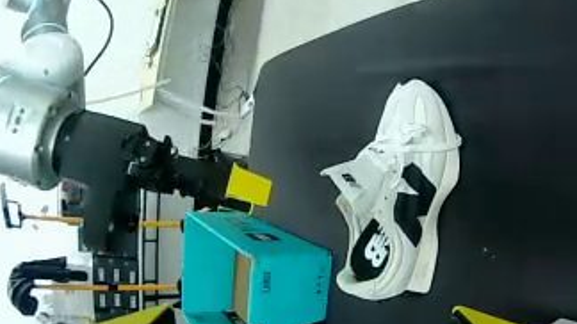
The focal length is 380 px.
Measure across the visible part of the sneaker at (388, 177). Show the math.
Actual size ≈ 28.0 cm
Edge pixels: (359, 295), (413, 81)
Size in the image = √((413 - 359)² + (295 - 81)²) = 221 px
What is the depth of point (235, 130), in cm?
298.0
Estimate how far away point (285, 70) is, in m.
0.844
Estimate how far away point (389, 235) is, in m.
0.435
